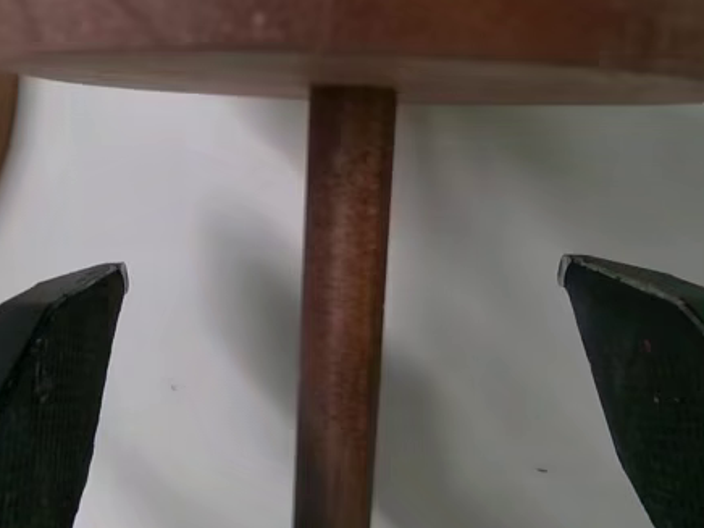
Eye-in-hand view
1. depth of pixel x=470, y=459
A) 284 millimetres
B) 129 millimetres
C) 59 millimetres
B
2. is pixel x=189, y=428 further away than 190 millimetres from cam
A) No
B) Yes
A
3. How far is it from pixel x=197, y=36 over to pixel x=199, y=281?
A) 92 millimetres
B) 130 millimetres
A
